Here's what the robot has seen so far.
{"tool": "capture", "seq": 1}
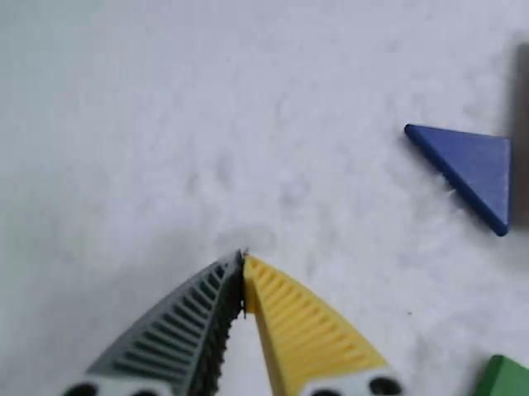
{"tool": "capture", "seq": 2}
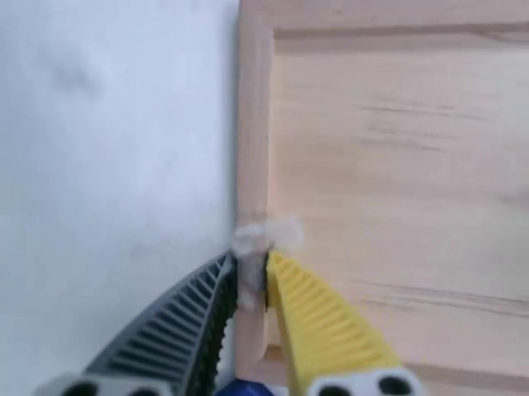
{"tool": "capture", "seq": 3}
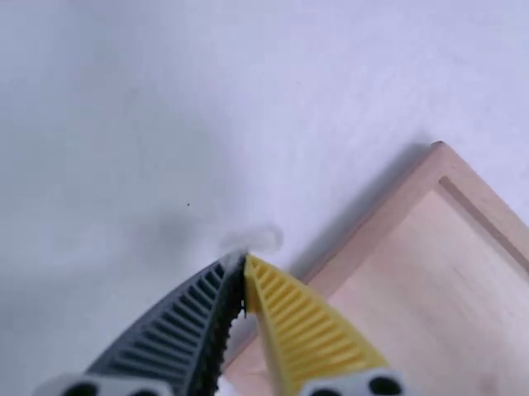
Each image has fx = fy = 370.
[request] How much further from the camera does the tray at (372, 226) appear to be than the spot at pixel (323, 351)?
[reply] 62 mm
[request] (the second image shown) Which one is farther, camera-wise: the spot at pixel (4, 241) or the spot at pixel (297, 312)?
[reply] the spot at pixel (4, 241)
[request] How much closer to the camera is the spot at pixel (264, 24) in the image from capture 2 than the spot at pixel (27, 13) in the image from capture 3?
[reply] 30 mm
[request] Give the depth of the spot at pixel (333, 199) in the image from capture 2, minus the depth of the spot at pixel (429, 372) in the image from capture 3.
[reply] -30 mm
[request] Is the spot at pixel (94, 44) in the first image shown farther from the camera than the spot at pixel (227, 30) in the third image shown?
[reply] yep
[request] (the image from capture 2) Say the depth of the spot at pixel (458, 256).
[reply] 123 mm
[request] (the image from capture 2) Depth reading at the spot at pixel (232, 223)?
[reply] 120 mm
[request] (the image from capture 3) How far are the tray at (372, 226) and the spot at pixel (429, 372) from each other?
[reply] 63 mm
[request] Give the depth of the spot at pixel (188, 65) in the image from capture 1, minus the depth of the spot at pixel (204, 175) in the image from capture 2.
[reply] 93 mm
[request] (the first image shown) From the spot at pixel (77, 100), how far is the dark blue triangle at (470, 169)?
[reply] 204 mm
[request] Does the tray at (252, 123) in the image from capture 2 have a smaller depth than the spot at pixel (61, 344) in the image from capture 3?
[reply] yep
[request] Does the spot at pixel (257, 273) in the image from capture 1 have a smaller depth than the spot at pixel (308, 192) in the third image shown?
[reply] yep
